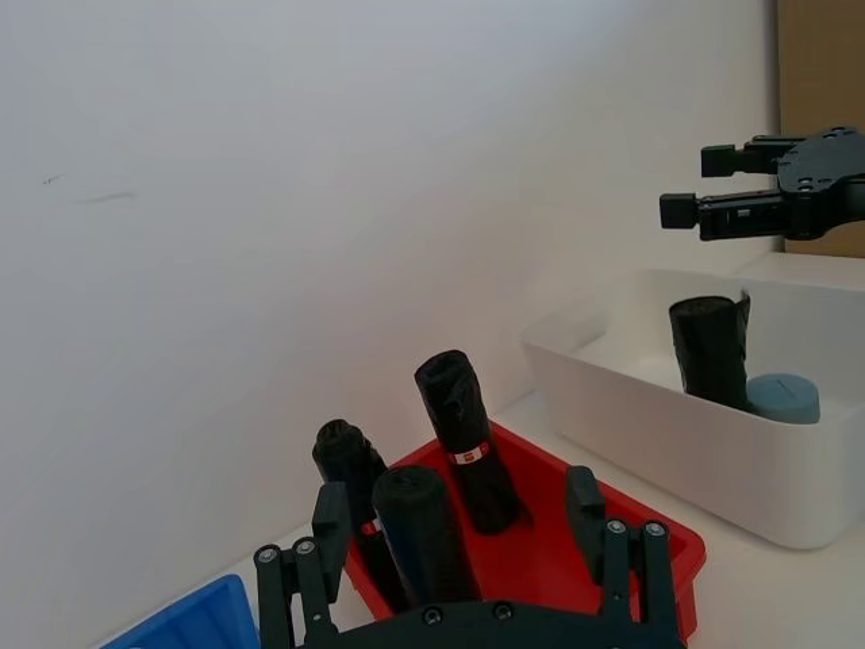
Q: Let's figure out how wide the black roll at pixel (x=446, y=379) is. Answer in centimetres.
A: 3.7
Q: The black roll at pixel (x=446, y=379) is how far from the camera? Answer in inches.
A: 15.4
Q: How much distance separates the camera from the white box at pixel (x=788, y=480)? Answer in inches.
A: 12.9
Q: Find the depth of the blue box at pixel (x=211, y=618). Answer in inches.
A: 15.2
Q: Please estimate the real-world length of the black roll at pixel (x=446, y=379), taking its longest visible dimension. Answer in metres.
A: 0.156
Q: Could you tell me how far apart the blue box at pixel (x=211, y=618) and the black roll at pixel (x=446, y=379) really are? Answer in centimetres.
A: 24.6
